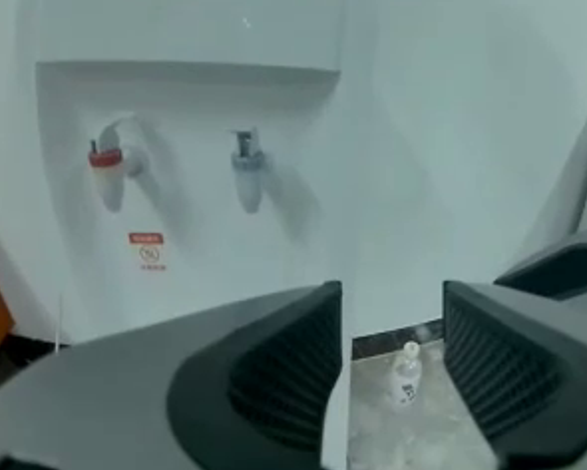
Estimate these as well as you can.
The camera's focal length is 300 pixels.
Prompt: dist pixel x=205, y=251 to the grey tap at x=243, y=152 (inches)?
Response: approximately 5.2 in

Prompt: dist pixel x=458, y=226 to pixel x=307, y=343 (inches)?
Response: approximately 25.9 in

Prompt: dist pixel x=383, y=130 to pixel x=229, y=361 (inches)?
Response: approximately 20.4 in

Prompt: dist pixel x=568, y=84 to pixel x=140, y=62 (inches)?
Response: approximately 34.0 in

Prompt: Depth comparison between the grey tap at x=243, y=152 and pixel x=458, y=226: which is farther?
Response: pixel x=458, y=226

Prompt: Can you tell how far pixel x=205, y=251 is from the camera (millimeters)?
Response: approximately 313 mm

